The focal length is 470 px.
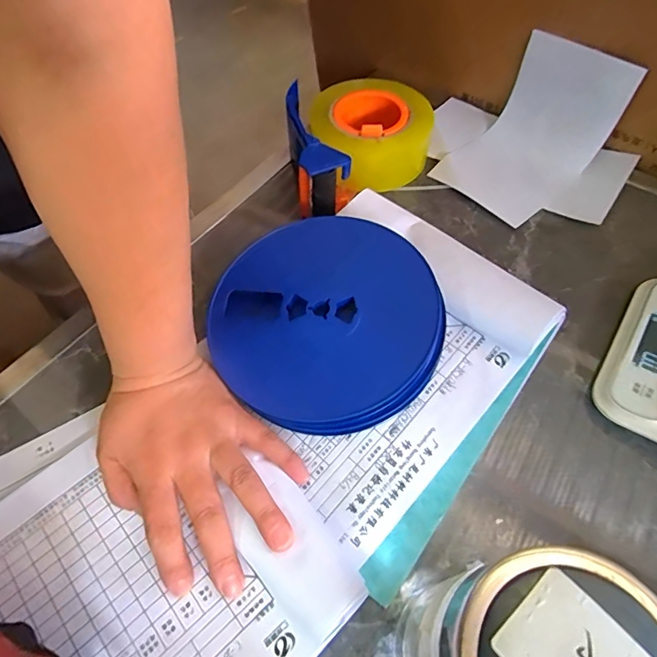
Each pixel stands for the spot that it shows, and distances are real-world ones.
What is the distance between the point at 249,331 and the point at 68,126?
0.201 m

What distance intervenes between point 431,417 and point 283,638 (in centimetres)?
16.5

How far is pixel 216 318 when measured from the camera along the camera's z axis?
364 mm

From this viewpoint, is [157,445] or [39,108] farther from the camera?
[157,445]

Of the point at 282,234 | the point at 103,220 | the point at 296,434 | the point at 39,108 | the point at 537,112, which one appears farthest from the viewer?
the point at 537,112

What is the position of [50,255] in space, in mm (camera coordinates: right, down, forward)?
(-384, -101, 650)

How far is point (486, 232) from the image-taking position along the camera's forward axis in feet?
1.439

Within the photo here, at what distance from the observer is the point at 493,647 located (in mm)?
127

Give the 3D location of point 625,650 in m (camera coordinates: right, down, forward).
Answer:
(0.079, 0.086, 0.125)

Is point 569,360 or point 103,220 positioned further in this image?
point 569,360

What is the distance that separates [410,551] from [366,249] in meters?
0.220

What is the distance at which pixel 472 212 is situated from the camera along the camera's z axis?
1.480 feet

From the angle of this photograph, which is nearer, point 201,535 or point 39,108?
point 39,108

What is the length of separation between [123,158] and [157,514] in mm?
195

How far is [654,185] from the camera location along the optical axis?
46.3 centimetres

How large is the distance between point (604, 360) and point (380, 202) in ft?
0.746

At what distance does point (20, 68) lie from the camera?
16.1 cm

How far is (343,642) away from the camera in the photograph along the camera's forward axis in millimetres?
273

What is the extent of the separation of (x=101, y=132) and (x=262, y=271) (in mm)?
204

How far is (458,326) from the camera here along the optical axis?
37.3cm

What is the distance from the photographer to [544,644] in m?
0.126

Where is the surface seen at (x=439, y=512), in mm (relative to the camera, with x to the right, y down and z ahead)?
(72, 119, 305)

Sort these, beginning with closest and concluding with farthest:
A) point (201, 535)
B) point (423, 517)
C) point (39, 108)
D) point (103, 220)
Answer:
1. point (39, 108)
2. point (103, 220)
3. point (201, 535)
4. point (423, 517)
